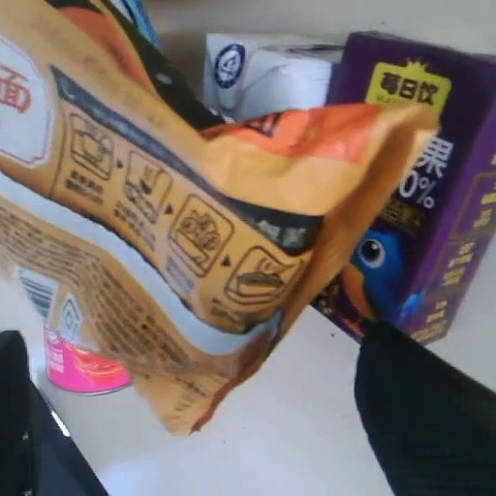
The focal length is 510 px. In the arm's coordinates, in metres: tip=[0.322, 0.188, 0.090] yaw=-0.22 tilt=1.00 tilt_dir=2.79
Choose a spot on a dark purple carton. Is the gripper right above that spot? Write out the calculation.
Dark purple carton: at (406, 278)
Spot straight below the gripper: (245, 344)
Gap right in the picture ≈ 0.013 m
Gap up in the picture ≈ 0.013 m
Picture right, in the arm's axes = (cos(yaw), sin(yaw)) = (cos(-0.22), sin(-0.22)) = (0.976, -0.218)
Picture up, in the arm's axes = (-sin(yaw), cos(yaw)) = (0.218, 0.976)
Move = gap right * picture right + gap up * picture up = 0.013 * (0.976, -0.218) + 0.013 * (0.218, 0.976) = (0.016, 0.010) m
New position = tip + move = (0.322, 0.188) + (0.016, 0.010) = (0.338, 0.198) m
Distance to move = sqrt(0.016^2 + 0.010^2) = 0.019 m
Lined up (within 0.02 m)? 0.019 < 0.02, so yes
